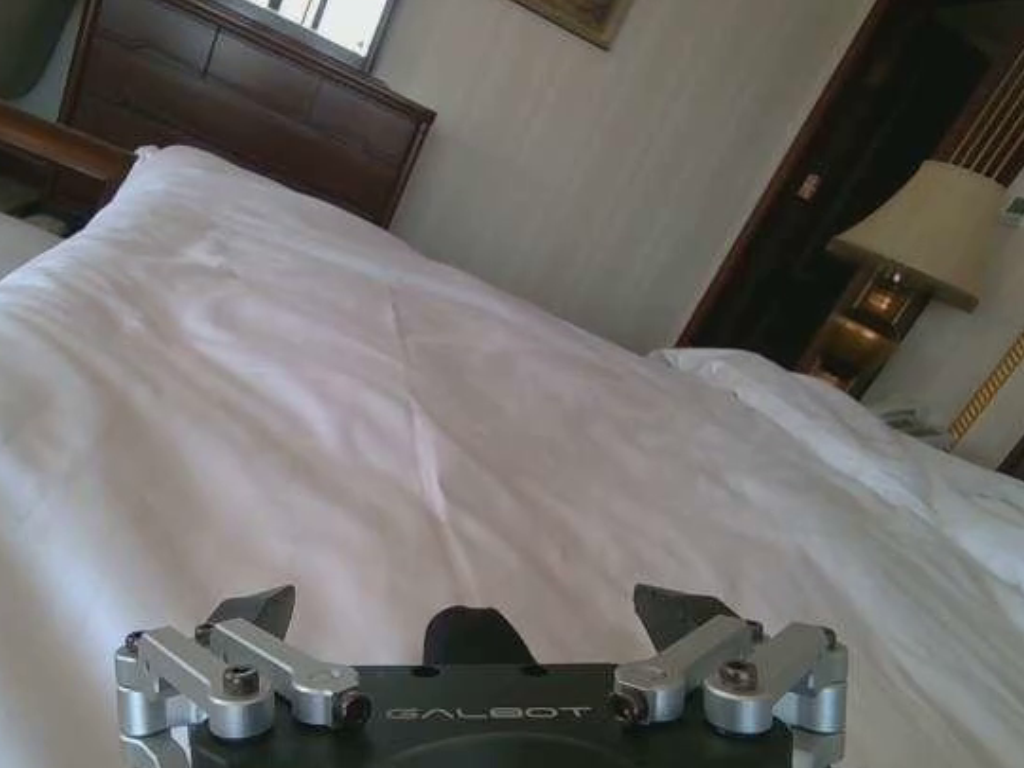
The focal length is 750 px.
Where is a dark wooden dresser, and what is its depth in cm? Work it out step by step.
Position in the image: (171, 69)
Opposite edges: (78, 38), (411, 167)
Size in pixels = √((411 - 78)² + (167 - 38)²) = 357 px
True size ≈ 113.3 cm
Depth = focal length · true size / size in pixels = 750 · 113.3 / 357 = 238.0 cm
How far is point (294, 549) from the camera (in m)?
0.334
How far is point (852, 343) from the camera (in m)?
2.227
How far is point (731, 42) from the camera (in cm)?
306.2
